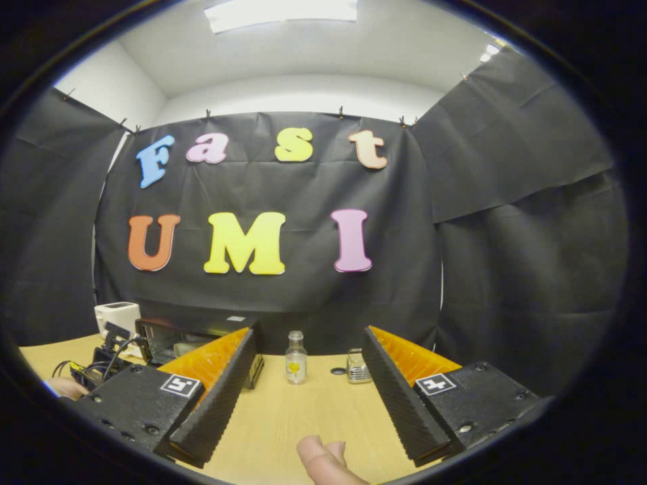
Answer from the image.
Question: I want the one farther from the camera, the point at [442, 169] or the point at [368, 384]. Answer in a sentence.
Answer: The point at [442, 169] sits farther back.

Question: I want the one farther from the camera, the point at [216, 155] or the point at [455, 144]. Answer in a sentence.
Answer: The point at [216, 155] sits farther back.

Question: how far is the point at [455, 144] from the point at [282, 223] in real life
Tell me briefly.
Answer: Just about 97.1 cm.

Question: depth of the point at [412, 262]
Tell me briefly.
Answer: Looks like 96.9 cm.

